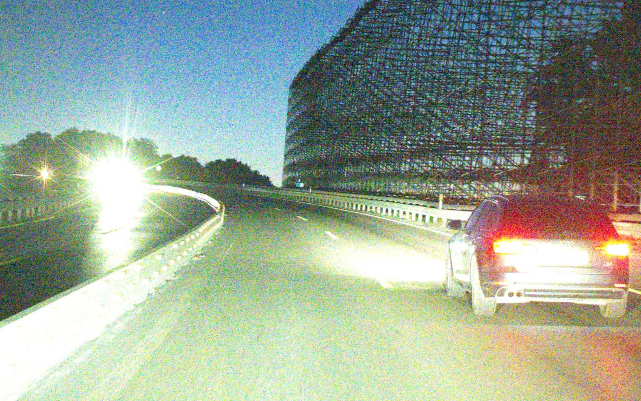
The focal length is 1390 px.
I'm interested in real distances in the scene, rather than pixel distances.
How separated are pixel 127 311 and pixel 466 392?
18.9ft

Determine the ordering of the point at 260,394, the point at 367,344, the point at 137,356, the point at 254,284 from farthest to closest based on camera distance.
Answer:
1. the point at 254,284
2. the point at 367,344
3. the point at 137,356
4. the point at 260,394

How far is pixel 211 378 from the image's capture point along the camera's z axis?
1120 cm

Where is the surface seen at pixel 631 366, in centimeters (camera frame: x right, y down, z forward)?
(278, 147, 1239)

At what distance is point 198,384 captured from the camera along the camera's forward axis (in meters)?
10.8

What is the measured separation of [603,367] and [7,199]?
3470 cm

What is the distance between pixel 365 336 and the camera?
14.2m

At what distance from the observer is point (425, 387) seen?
35.4ft

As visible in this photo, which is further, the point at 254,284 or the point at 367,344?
the point at 254,284

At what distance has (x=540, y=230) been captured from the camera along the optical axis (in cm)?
1484

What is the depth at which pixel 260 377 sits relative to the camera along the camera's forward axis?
11169 mm

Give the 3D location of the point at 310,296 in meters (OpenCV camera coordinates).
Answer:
(-0.14, 1.31, 19.18)

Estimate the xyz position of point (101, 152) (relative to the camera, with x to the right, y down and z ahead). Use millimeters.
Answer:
(-12563, -2736, 80020)

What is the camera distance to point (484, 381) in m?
11.2

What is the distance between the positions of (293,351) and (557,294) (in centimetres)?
322

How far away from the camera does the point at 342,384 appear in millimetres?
10841

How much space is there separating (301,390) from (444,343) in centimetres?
350

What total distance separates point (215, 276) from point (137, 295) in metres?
6.28

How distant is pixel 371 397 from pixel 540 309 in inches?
193

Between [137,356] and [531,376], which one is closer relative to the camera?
[531,376]

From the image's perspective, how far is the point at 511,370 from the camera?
38.9 ft

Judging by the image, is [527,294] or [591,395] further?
[527,294]

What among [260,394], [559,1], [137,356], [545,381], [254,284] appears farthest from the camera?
[559,1]
